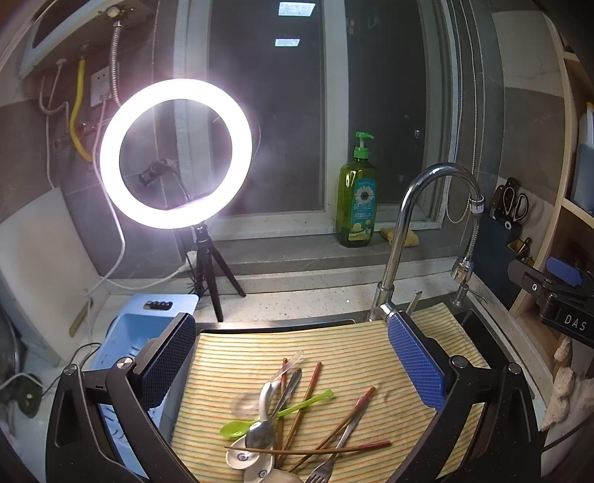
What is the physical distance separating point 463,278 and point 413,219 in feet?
1.085

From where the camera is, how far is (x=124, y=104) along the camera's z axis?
20.8cm

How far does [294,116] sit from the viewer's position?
499mm

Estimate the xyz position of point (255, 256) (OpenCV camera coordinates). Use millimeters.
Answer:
(-89, 23, 554)

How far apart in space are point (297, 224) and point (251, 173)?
186 millimetres

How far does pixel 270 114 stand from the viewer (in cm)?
49.2

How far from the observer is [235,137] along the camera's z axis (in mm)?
328

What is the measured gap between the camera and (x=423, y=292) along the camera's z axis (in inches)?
20.93

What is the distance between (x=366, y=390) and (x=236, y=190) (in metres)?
0.400

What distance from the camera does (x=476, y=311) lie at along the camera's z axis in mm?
442

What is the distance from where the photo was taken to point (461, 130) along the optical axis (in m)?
0.475

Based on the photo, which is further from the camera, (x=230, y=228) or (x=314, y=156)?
(x=230, y=228)

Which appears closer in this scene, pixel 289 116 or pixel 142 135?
pixel 142 135

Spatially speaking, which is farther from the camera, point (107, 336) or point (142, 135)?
point (142, 135)

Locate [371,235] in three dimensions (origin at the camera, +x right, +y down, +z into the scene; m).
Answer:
(0.206, -0.030, 0.567)

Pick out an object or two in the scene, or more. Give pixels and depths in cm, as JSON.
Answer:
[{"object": "metal spoon", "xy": [260, 433], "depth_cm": 21.8}, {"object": "green plastic spoon", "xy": [276, 413], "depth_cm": 26.1}, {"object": "yellow striped mat", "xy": [237, 356], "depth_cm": 35.8}, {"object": "tripod", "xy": [207, 267], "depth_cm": 44.3}, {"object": "blue slotted utensil tray", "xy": [130, 334], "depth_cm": 37.0}, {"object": "soap bottle", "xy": [356, 200], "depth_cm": 50.5}]

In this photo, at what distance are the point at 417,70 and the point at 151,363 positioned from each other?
0.807 m

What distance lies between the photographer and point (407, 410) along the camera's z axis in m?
0.244
